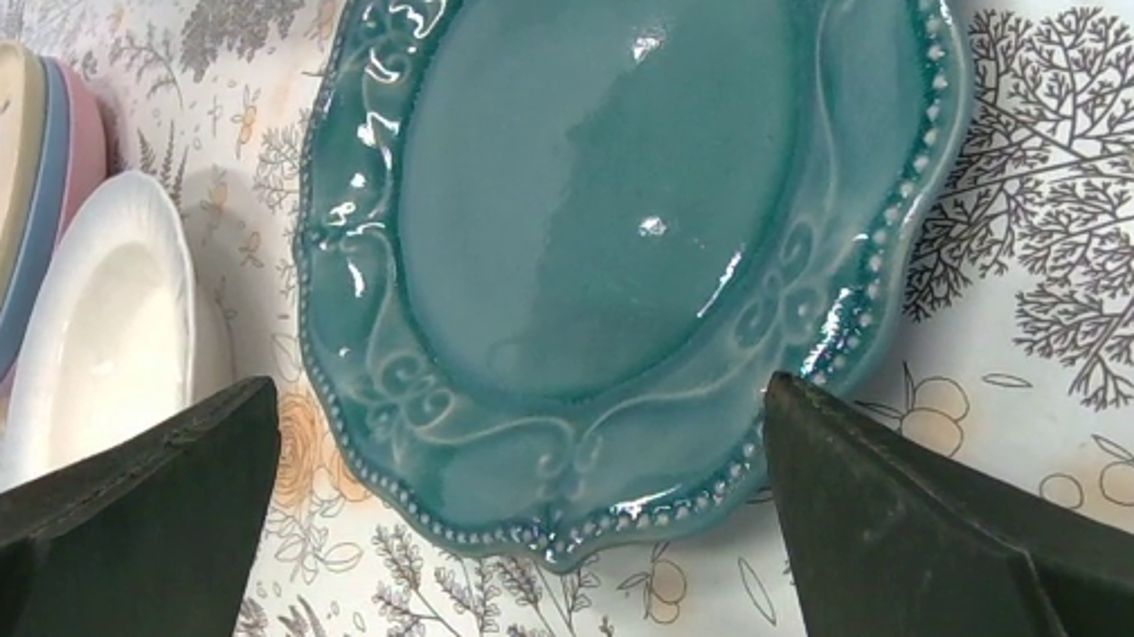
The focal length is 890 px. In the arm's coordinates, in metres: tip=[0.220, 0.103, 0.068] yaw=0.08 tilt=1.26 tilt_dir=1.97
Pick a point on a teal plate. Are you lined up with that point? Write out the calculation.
Teal plate: pixel (642, 113)
Spot straight below the gripper: (663, 414)
Error right in the image ≈ -0.010 m
Error up in the image ≈ 0.071 m
Image right, in the arm's axes = (cos(yaw), sin(yaw)) = (cos(0.08), sin(0.08)) = (0.997, 0.080)
Image up, in the arm's axes = (-sin(yaw), cos(yaw)) = (-0.080, 0.997)
Move = error right × image right + error up × image up = -0.010 × (0.997, 0.080) + 0.071 × (-0.080, 0.997) = (-0.016, 0.070) m
Target = tip + move = (0.220, 0.103) + (-0.016, 0.070) = (0.204, 0.173) m
Length of the move = √((-0.016)² + 0.070²) = 0.072 m
Lined up (within 0.02 m)? 0.072 ≥ 0.02, so no
